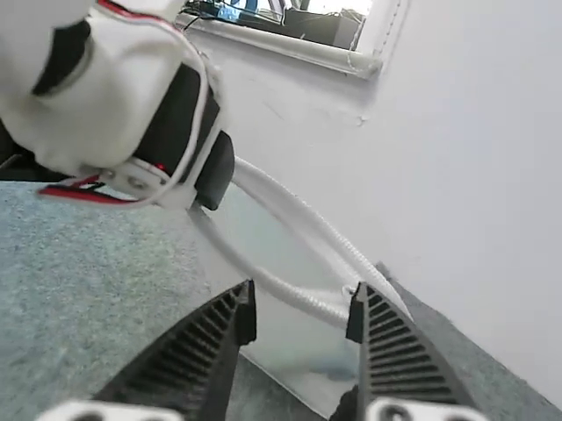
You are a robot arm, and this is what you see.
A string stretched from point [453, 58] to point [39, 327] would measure 0.50 meters.
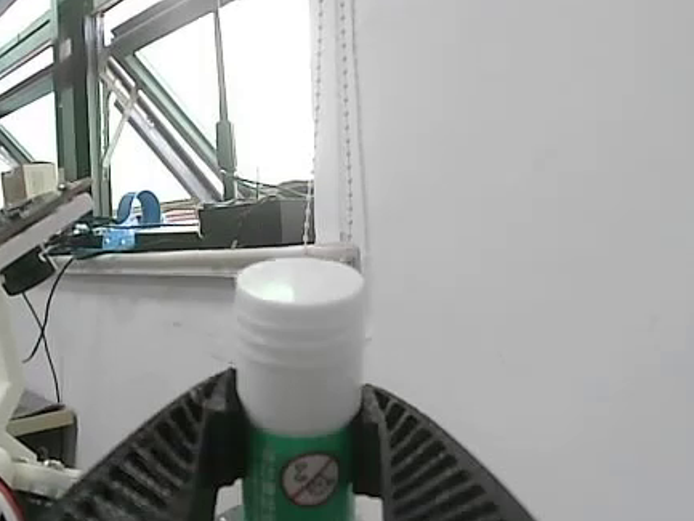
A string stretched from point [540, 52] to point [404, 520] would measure 0.49 meters.
